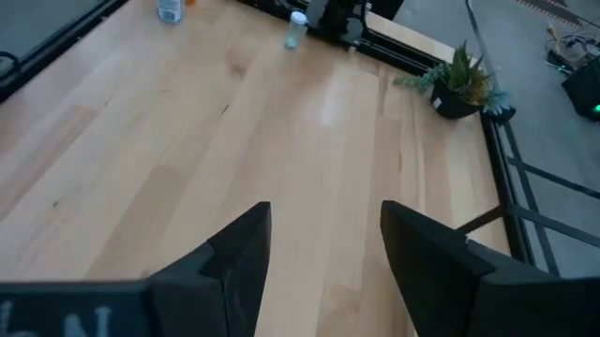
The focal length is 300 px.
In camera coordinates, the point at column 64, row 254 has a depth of 29.0 centimeters.
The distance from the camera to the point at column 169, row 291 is 4.1 centimeters.
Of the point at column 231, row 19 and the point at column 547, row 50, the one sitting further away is the point at column 547, row 50.
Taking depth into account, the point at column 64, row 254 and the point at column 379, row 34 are 67.9 centimeters apart.
